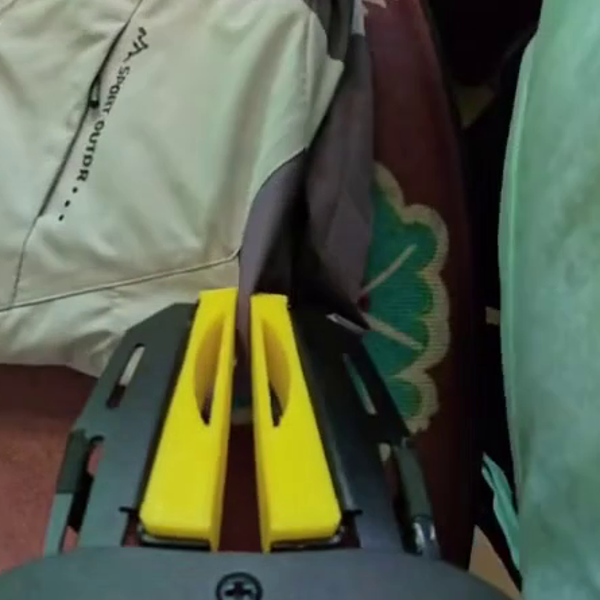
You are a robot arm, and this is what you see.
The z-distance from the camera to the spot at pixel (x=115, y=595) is 4 centimeters.
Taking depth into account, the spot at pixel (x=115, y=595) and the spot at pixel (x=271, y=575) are 2 centimeters apart.
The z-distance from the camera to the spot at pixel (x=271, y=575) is 5 centimeters.
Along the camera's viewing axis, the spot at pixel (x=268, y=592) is 5 centimeters out.
